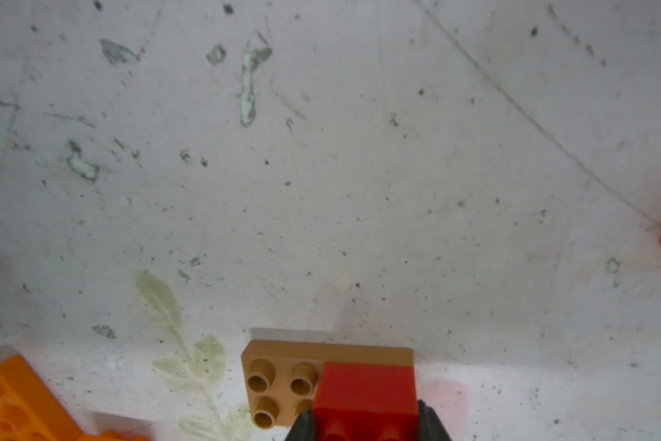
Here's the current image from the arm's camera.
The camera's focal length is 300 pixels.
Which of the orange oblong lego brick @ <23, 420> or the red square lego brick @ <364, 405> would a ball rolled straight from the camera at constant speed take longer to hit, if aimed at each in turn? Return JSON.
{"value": "the orange oblong lego brick"}

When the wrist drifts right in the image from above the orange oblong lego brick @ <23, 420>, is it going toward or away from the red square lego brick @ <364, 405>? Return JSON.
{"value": "toward"}

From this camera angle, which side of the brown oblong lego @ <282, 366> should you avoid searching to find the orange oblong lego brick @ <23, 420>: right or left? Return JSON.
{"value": "right"}

